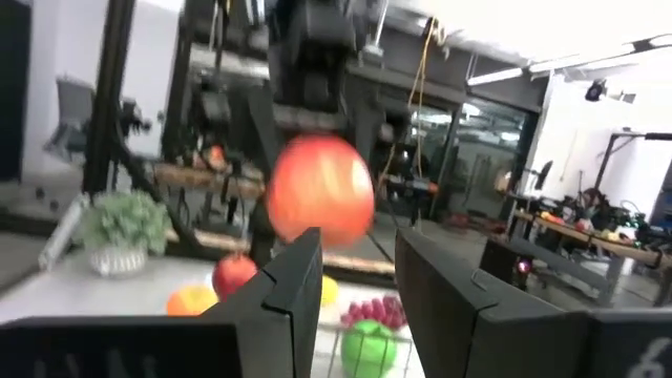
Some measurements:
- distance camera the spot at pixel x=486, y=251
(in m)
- 3.58 metres
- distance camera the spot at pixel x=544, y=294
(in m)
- 3.37 metres
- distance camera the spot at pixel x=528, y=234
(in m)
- 3.70 metres
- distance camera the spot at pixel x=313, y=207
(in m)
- 0.21 metres
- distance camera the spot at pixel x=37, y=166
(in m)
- 3.12 metres
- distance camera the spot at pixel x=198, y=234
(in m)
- 0.89 metres
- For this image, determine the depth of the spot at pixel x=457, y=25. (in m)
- 4.14 metres
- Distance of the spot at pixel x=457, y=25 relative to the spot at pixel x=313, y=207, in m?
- 4.65 metres
